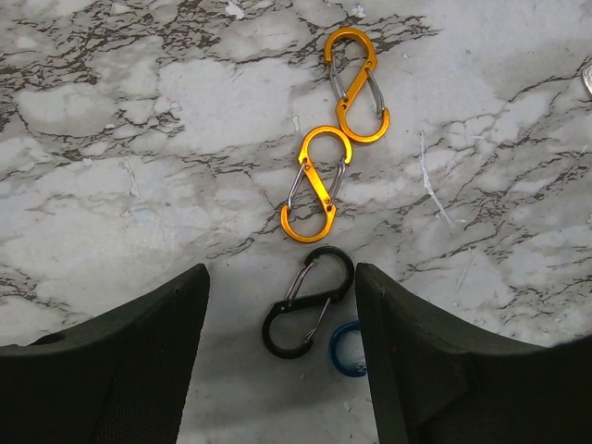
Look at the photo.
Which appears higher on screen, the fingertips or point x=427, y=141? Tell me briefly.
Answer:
In the image, point x=427, y=141 appears higher than the fingertips.
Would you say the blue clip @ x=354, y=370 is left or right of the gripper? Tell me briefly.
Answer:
Right, that's it.
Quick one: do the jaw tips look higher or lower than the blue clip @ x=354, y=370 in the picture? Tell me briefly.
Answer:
In the picture, the jaw tips appear higher than the blue clip @ x=354, y=370.
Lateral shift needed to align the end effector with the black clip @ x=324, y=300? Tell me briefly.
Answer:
It's 1.8 centimeters to the right.
